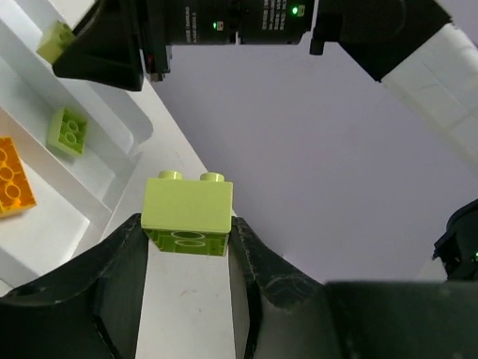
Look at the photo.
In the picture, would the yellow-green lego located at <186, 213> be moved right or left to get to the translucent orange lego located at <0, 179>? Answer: left
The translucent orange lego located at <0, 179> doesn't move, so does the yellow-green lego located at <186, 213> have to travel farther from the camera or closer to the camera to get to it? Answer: farther
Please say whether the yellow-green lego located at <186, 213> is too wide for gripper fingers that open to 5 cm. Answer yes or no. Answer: no
